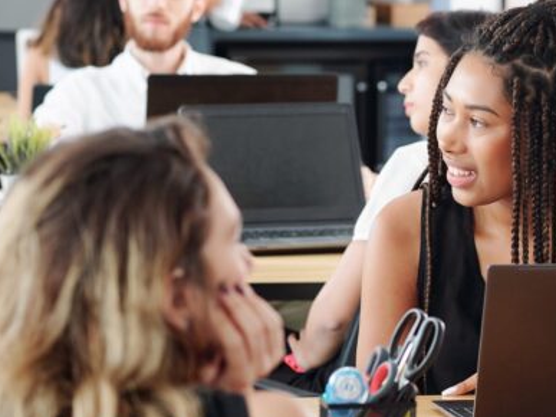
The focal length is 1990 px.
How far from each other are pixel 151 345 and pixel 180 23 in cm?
360

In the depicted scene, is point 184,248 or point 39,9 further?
point 39,9

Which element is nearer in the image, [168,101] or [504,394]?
[504,394]

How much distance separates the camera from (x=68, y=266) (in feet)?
4.53

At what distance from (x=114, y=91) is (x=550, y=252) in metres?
2.29

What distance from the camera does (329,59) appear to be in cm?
826

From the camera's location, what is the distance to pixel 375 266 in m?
2.76

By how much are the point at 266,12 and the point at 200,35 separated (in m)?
1.14

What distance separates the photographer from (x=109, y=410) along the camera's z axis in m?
1.37

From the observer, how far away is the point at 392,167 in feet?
11.9

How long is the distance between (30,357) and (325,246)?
8.12 ft

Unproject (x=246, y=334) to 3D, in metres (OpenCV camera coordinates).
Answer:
(-0.02, 0.10, 1.50)

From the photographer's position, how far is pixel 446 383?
8.96 ft

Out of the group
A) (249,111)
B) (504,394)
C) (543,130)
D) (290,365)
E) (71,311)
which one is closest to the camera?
(71,311)

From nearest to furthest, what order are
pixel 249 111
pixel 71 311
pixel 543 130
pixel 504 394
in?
pixel 71 311 < pixel 504 394 < pixel 543 130 < pixel 249 111

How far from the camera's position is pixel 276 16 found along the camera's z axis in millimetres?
8726

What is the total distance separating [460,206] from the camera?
2.81 m

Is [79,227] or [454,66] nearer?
[79,227]

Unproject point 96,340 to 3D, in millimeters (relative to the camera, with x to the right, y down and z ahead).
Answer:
(-126, 91, 1384)

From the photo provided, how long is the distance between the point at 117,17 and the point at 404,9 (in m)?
3.38

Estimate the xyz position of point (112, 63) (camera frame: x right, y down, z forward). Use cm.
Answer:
(-42, -36, 504)

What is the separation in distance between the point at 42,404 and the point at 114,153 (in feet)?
0.61

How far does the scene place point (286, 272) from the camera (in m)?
3.62
